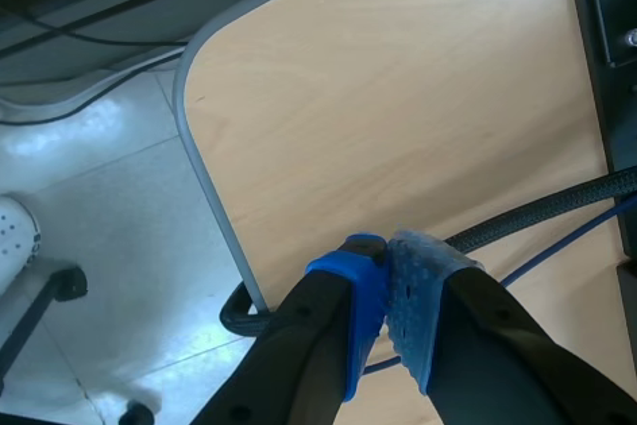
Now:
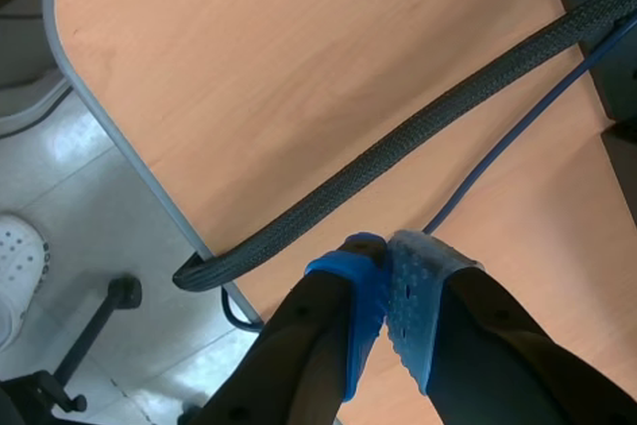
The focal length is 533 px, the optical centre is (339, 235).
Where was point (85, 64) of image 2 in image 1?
[199, 127]
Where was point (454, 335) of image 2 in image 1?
on the gripper
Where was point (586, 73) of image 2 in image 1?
[615, 216]
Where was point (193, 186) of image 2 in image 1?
[265, 246]
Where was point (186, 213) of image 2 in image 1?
[253, 268]
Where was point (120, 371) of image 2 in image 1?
[88, 372]
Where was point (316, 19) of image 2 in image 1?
[404, 130]
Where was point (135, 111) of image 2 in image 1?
[232, 174]
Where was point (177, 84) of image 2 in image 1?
[274, 159]
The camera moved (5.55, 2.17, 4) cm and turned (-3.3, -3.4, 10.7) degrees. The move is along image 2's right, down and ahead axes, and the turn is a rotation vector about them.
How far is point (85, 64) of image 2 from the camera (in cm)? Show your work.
Match in image 1: (199, 127)
Lens distortion: small
Without the rotation = (199, 127) rotated by (3.3, 3.4, -10.7) degrees = (210, 122)
Disparity in x = 210 - 85 = 125 px
Pixels from centre = 210 - 339 = -129 px
Depth = (focal length * move right - pixels from centre * move ahead) / disparity = (533 * 5.55 - (-129) * 4) / 125 = (2958.15 - (-516)) / 125 = 3474.15 / 125 = 27.8 cm
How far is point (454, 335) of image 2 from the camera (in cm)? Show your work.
Match in image 1: it moves with the camera, so can't triangulate
Estimated depth ≈ 9.8 cm
